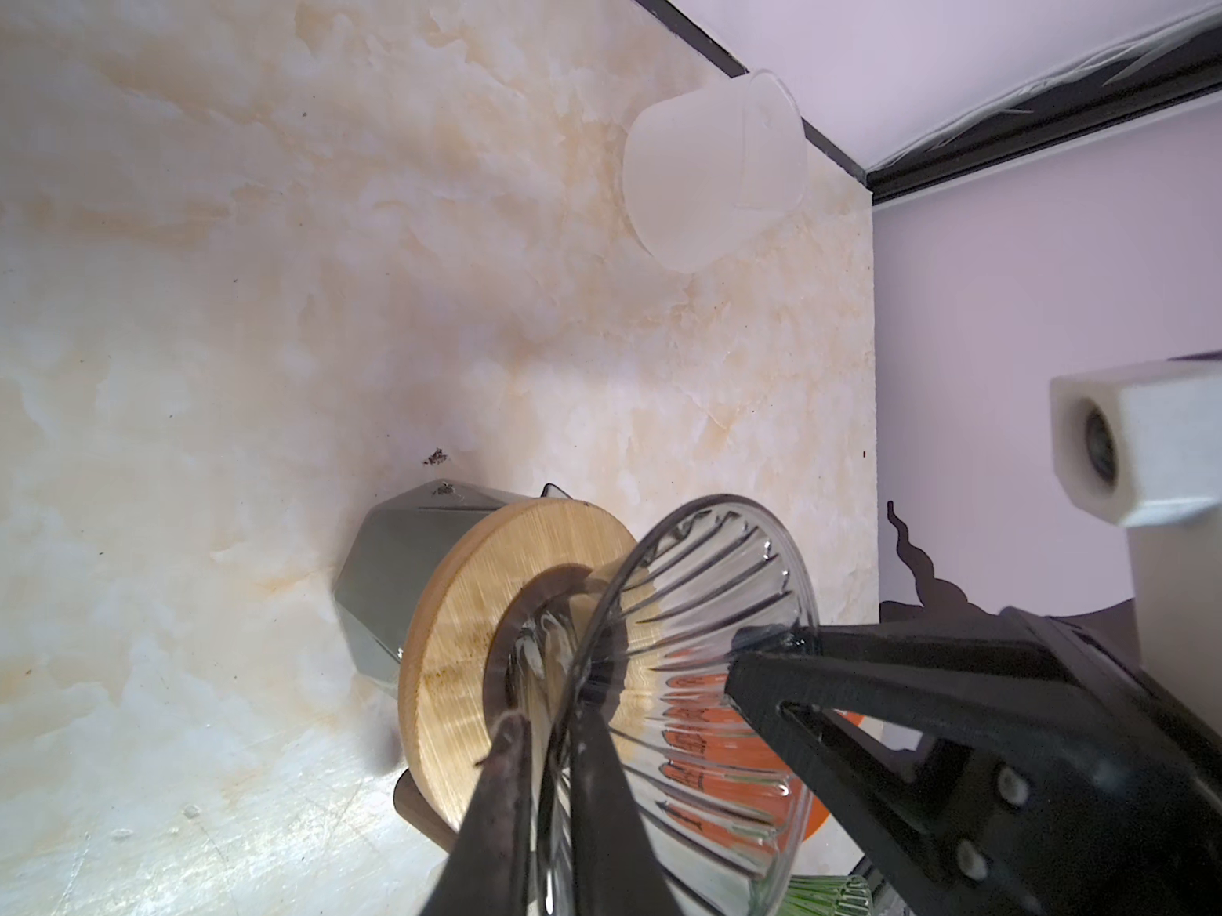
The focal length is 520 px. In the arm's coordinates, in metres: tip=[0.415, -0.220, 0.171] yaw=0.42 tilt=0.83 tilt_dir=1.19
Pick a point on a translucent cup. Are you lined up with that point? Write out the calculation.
Translucent cup: at (710, 170)
Going straight down, the gripper lands at: (406, 666)
Offset right in the picture: about 0.194 m
Offset up in the picture: about 0.212 m
Picture right, in the arm's axes = (cos(yaw), sin(yaw)) = (cos(0.42), sin(0.42)) = (0.913, 0.408)
Picture up, in the arm's axes = (-sin(yaw), cos(yaw)) = (-0.408, 0.913)
Move = offset right * picture right + offset up * picture up = 0.194 * (0.913, 0.408) + 0.212 * (-0.408, 0.913) = (0.091, 0.273) m
Goal = tip + move = (0.415, -0.220) + (0.091, 0.273) = (0.506, 0.053) m
Distance to move = sqrt(0.091^2 + 0.273^2) = 0.288 m
Lined up (within 0.02 m)? 0.288 >= 0.02, so no
